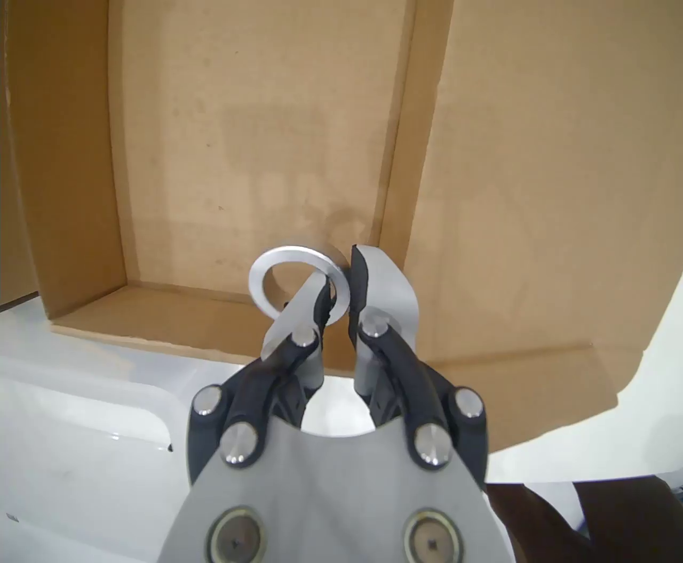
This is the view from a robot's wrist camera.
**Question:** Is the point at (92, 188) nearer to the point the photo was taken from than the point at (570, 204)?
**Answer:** no

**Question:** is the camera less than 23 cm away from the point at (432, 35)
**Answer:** yes

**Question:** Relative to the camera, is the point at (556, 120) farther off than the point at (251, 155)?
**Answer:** no

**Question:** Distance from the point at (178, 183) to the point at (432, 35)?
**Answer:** 18.0 cm

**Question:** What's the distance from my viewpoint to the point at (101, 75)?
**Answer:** 15.3 cm

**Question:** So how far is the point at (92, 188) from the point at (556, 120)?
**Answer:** 28.4 cm

